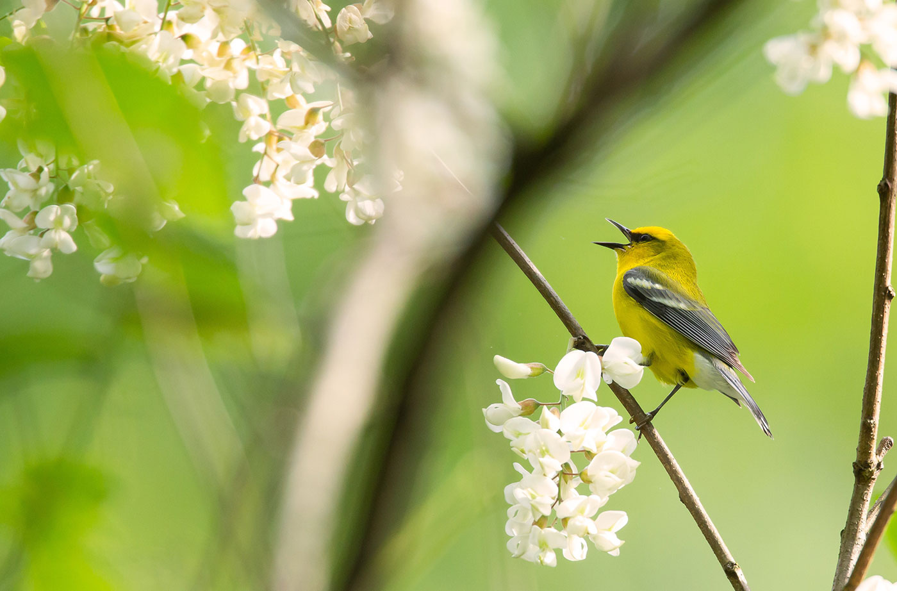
How far does the blue-winged warbler extend at its longest? Answer: 11.8 cm, roughly.
Can you tell how far the blue-winged warbler is from the camera? Answer: Around 47.9 cm.
